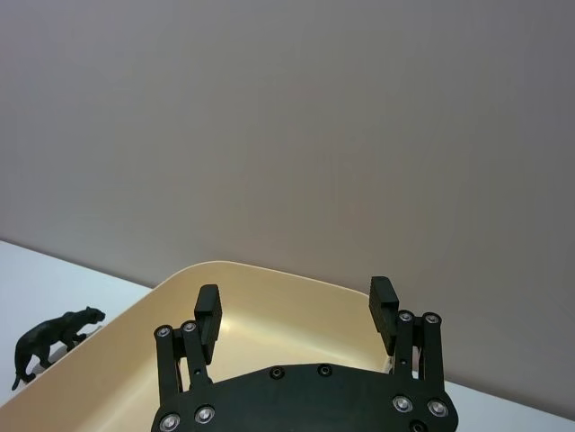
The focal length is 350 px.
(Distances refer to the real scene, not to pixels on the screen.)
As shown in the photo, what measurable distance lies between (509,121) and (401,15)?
10.4 cm

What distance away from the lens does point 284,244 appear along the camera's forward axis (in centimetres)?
36.8

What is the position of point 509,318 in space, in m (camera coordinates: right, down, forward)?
(0.185, 0.086, 0.293)

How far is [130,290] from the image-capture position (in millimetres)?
508

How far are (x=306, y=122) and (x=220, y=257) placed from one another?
0.653ft

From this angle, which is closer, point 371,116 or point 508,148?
point 508,148

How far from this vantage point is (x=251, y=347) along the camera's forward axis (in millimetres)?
389

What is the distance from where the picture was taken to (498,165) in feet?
0.83

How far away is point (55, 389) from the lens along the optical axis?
283 mm

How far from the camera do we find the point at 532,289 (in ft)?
0.91

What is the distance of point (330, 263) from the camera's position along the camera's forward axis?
13.89 inches

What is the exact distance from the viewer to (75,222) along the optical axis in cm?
52.6

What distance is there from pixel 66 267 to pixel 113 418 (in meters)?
0.32

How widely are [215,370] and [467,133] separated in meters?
0.32

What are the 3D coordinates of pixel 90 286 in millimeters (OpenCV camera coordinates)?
(-293, 104, 516)

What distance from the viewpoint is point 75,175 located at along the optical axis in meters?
0.48

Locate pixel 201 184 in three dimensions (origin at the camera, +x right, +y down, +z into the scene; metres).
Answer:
(-0.096, -0.034, 0.386)

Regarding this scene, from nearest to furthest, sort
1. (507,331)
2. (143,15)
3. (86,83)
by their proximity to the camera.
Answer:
1. (507,331)
2. (143,15)
3. (86,83)

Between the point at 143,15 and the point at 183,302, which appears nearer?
the point at 143,15

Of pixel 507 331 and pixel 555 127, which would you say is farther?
pixel 507 331

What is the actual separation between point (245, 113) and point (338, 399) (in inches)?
10.73

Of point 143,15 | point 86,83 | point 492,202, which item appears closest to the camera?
point 492,202

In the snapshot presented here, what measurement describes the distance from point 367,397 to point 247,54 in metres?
0.28
